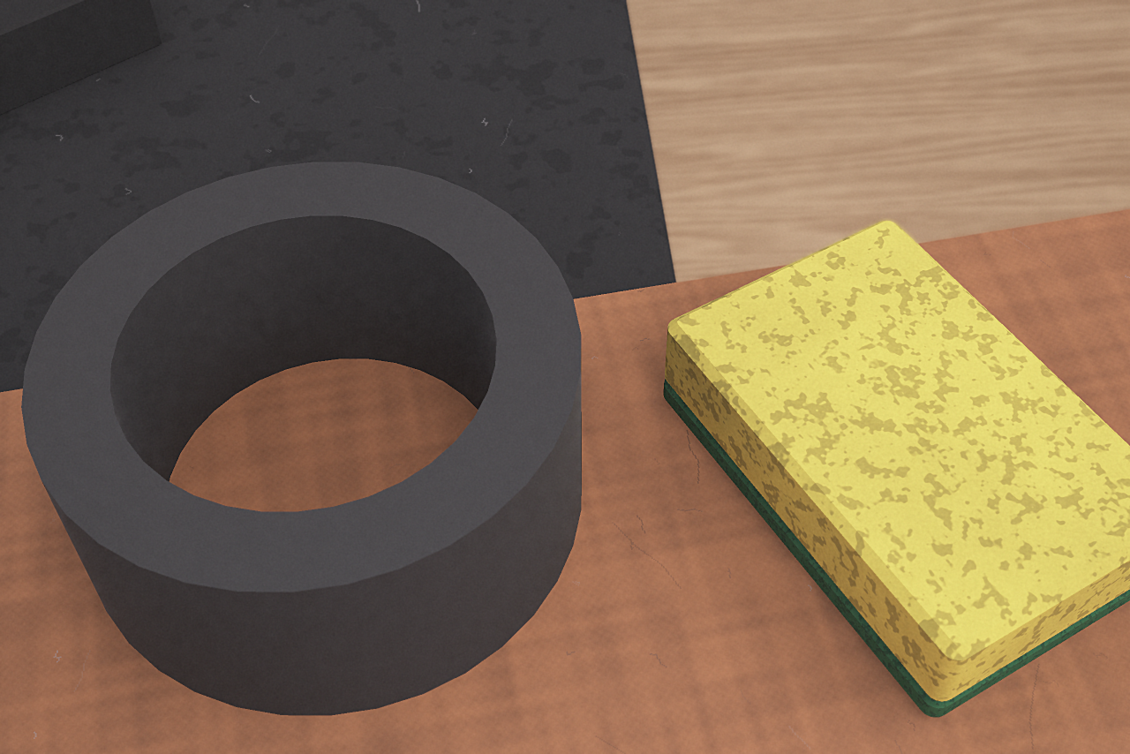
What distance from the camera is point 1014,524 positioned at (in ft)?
0.96

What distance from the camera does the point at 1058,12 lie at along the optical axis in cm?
193.1

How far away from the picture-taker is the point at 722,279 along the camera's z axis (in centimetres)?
37.0

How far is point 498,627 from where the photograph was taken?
0.30 meters

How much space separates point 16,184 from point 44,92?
0.04 m

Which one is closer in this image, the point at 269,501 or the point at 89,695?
the point at 89,695

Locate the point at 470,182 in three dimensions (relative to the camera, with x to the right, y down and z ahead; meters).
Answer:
(-0.025, -0.052, 0.396)

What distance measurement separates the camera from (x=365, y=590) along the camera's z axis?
26.3cm

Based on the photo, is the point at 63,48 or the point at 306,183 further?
the point at 63,48

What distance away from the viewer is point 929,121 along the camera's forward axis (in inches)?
70.93

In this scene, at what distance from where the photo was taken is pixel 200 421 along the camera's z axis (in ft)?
1.12

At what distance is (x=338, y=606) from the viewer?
0.27m

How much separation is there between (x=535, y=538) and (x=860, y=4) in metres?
1.78

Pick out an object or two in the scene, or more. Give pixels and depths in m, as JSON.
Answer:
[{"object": "sponge", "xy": [910, 460], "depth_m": 0.302}]

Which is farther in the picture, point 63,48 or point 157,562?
point 63,48

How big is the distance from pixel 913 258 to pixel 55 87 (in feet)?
0.80

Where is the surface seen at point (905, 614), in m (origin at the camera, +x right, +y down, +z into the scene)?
(0.065, 0.045, 0.283)
